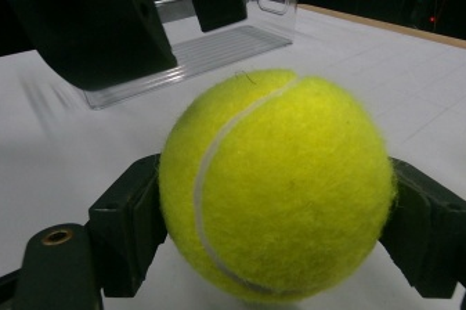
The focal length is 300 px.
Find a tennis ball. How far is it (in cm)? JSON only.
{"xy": [277, 176], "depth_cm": 5.2}
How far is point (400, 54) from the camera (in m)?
0.34
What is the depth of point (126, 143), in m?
0.22
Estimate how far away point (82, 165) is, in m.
0.20
